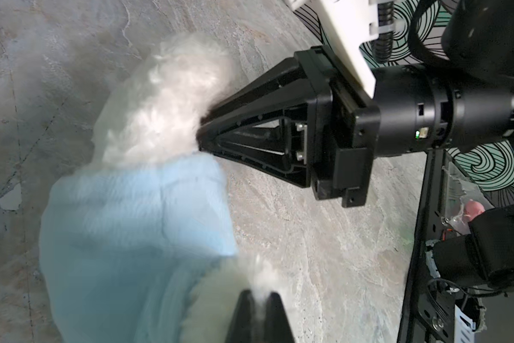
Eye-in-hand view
The approach-axis offset between the TCP and the furry white leg at (147, 124) is 8.0 cm.
The alignment correction needed for the furry white leg at (147, 124) in the tool frame is 5.5 cm left and 2.6 cm up.
